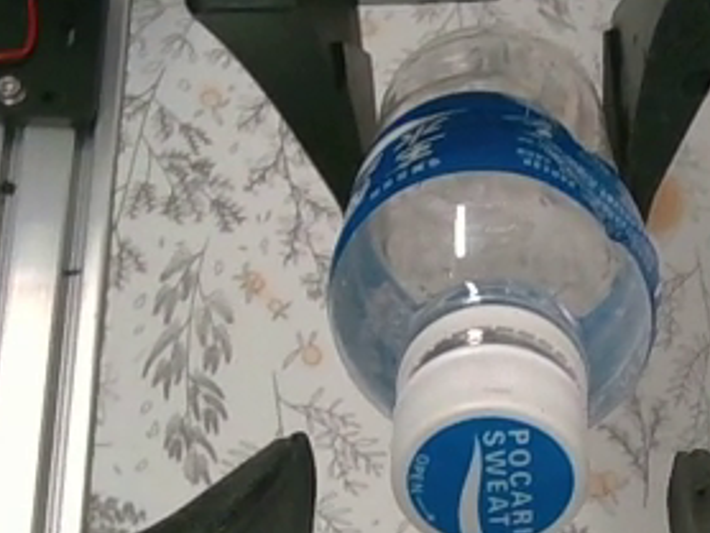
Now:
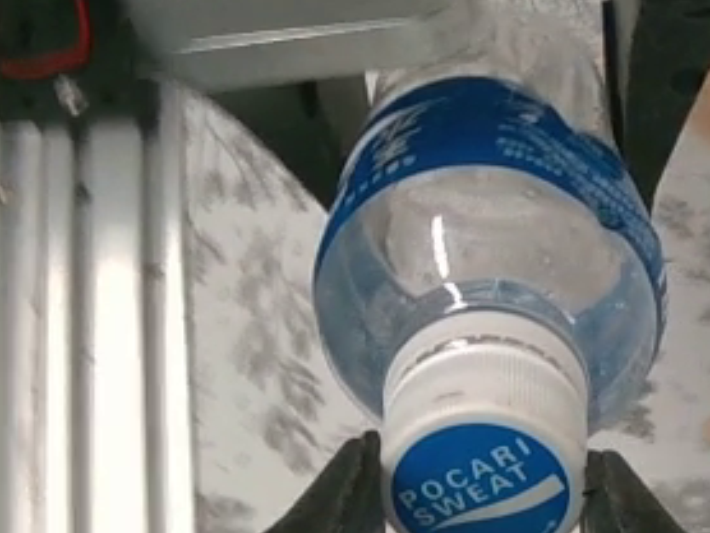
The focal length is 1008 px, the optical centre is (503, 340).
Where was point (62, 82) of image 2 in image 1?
[2, 76]
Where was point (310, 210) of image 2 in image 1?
[236, 231]
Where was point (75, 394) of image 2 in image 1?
out of view
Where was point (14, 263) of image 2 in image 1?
out of view
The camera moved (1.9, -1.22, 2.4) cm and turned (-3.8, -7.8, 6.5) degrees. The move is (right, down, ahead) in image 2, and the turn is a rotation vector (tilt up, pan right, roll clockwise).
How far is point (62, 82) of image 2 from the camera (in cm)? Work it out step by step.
Match in image 1: (2, 76)
Lens distortion: small
Without the rotation = (2, 76) rotated by (3.8, 7.8, -6.5) degrees = (127, 70)
Shift in x = 127 - 62 = 65 px
Pixels from centre = 127 - 503 = -376 px
Depth = (focal length · move right - pixels from centre · move ahead) / shift = (1008 · 1.9 - (-376) · 2.4) / 65 = (1915.2 - (-902.4)) / 65 = 2817.6 / 65 = 43.3 cm
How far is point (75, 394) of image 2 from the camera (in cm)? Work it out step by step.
Match in image 1: out of view, so can't triangulate
Depth by eye ≈ 41.5 cm
